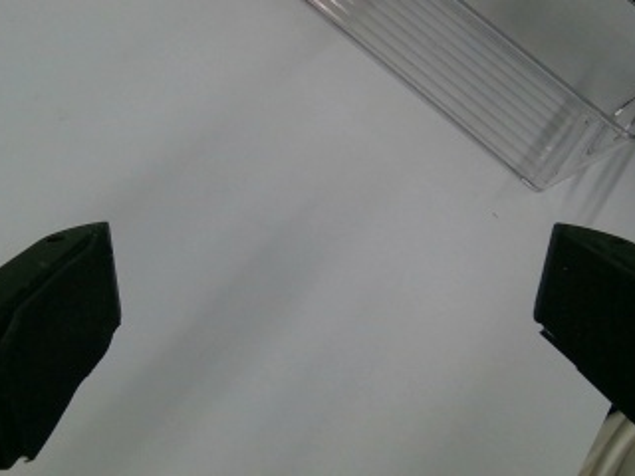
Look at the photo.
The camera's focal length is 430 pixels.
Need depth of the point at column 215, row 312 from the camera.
23.0 cm.
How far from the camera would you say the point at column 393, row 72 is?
30.8 cm.
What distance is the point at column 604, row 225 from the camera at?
30.6 cm.
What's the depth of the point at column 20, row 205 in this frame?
22.4 cm.
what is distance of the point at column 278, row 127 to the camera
27.4 cm.
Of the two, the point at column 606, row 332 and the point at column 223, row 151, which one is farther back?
The point at column 223, row 151.
